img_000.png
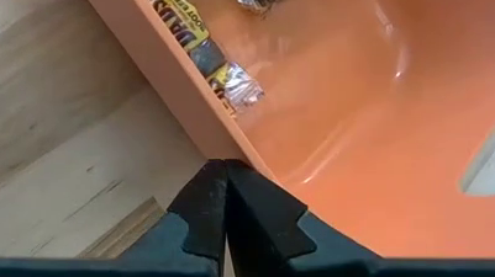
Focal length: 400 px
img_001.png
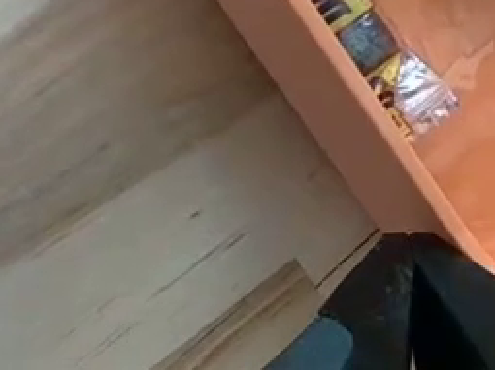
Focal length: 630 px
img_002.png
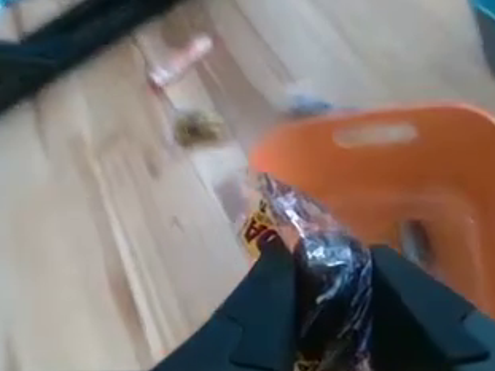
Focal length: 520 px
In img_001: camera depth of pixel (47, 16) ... 5.4 in.
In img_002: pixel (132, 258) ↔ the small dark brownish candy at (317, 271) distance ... 12.8 in.
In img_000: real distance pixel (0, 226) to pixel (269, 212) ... 3.6 in.
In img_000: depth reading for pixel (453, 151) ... 6.9 in.
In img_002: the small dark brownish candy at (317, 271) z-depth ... 3.6 in.
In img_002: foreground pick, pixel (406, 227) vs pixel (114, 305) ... Pixel (406, 227).
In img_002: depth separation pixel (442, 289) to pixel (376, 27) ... 13.3 in.
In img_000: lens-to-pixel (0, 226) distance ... 4.6 in.
